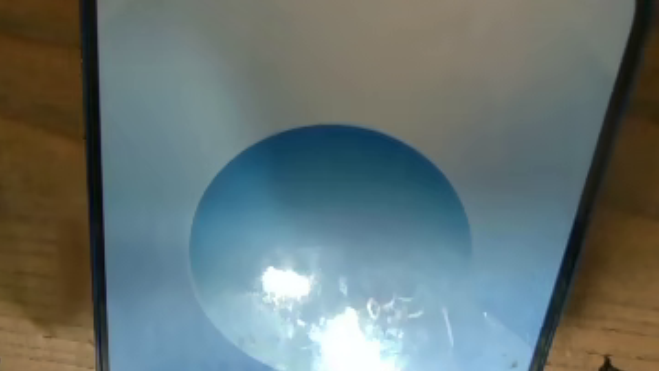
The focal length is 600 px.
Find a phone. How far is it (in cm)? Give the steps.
Pixel: (358, 68)
Opposite edges: (92, 205), (590, 205)
Apparent size = 590 − 92 = 498 px
Actual size ≈ 7.6 cm
Distance from the camera = focal length × actual size ÷ apparent size = 600 × 7.6 ÷ 498 = 9.2 cm
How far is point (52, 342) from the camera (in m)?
0.111
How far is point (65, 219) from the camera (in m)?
0.101
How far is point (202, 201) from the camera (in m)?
0.091
